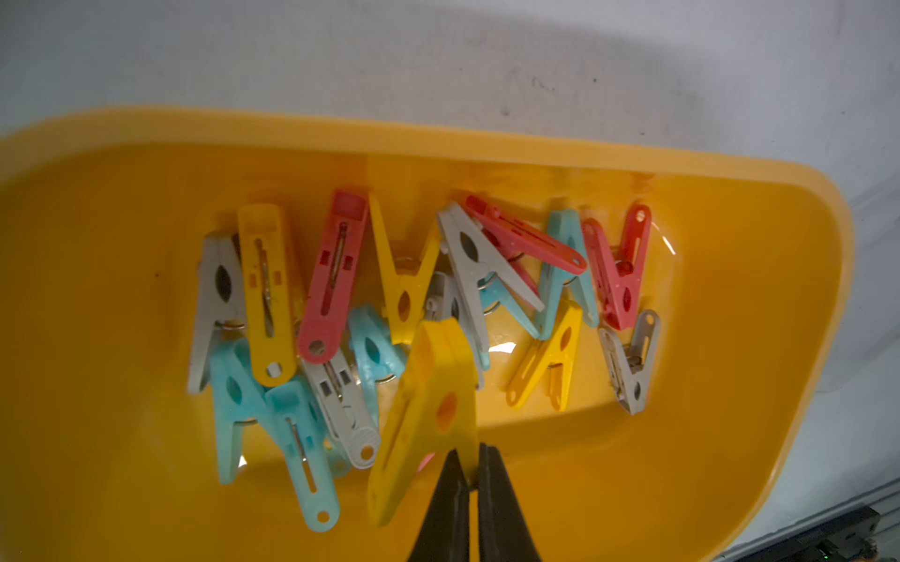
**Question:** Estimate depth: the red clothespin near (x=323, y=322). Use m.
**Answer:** 0.100 m

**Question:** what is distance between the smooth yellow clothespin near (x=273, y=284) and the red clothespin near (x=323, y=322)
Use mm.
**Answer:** 19 mm

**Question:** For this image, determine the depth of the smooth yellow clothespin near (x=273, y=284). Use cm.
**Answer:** 9.8 cm

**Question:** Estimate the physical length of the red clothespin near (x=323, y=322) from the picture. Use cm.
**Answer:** 5.3 cm

